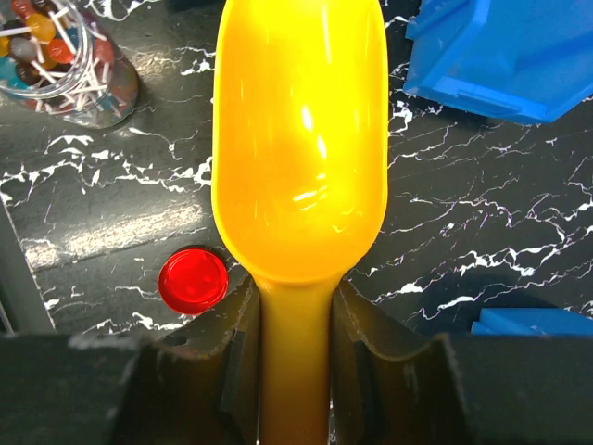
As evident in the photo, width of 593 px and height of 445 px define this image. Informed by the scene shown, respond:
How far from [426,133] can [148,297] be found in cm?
33.2

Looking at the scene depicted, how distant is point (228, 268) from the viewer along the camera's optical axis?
0.361 meters

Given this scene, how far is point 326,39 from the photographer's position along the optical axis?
124mm

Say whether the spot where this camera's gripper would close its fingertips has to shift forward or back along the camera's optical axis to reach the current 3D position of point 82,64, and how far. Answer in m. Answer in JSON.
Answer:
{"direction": "forward", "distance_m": 0.068}

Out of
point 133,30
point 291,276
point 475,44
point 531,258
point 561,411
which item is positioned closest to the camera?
point 561,411

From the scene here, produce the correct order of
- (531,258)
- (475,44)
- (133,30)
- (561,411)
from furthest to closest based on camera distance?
(531,258), (475,44), (133,30), (561,411)

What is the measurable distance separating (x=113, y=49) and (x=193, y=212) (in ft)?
0.495

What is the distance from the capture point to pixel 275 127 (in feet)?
0.404

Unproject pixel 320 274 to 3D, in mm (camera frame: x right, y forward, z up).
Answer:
(6, 110, -15)

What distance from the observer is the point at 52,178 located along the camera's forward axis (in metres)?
0.314

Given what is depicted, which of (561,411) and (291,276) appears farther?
(291,276)

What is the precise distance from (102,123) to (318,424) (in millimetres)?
286

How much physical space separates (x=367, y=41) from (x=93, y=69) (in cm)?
18.7

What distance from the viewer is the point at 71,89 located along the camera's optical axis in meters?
0.224

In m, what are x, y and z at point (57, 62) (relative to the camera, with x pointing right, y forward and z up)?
(-0.150, 0.222, 0.101)

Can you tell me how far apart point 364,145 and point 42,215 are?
0.317m

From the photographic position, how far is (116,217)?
33.1 cm

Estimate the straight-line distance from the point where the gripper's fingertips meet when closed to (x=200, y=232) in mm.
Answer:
223

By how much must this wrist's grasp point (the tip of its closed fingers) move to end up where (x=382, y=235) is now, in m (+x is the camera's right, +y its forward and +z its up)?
(0.091, 0.246, 0.010)

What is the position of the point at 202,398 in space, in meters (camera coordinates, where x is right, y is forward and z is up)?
(-0.015, 0.055, -0.026)

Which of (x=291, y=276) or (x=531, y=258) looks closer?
(x=291, y=276)

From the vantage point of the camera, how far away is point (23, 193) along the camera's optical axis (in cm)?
31.1

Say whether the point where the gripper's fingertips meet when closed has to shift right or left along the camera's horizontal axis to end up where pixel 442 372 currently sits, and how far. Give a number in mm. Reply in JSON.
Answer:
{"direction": "right", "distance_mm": 16}

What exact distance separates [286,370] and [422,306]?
344 millimetres

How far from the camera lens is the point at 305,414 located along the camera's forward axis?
113 mm

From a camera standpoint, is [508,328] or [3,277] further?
[508,328]

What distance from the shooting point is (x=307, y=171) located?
0.123 metres
